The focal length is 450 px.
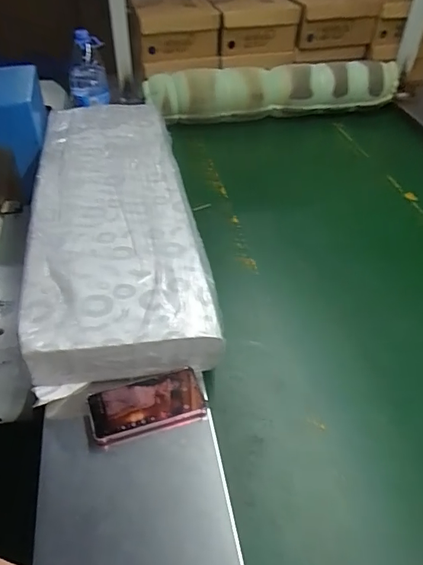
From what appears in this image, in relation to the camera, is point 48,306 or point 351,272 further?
point 351,272

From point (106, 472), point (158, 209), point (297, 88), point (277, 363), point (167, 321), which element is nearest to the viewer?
point (106, 472)

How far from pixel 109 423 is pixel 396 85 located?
1425mm

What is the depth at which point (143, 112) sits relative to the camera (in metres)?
1.203

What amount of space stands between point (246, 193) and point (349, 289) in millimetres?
717

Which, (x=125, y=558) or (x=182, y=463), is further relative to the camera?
(x=182, y=463)

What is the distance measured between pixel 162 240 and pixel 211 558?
1.634 feet

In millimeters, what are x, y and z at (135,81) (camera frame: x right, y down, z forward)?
(-227, -591, 1351)

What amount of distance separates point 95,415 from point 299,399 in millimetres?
310

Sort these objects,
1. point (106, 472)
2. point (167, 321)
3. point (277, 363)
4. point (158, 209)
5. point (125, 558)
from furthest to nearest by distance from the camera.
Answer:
point (158, 209), point (277, 363), point (167, 321), point (106, 472), point (125, 558)

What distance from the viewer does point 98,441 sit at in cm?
58.0

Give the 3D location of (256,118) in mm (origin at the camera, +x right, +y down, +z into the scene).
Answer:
(138, -508, 1440)

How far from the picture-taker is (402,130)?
1523mm

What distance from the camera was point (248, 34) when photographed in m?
1.397

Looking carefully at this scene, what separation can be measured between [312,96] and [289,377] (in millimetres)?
1037

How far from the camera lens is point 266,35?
4.704 ft

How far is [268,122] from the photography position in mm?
1446

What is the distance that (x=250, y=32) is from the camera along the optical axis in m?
1.404

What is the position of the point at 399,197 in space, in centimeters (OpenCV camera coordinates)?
(43.9, -19.7, 109.9)

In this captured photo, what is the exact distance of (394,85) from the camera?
150.6 cm

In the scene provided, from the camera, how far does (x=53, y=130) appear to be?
1.110 meters

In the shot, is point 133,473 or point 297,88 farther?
point 297,88

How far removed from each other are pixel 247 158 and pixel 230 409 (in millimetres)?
980
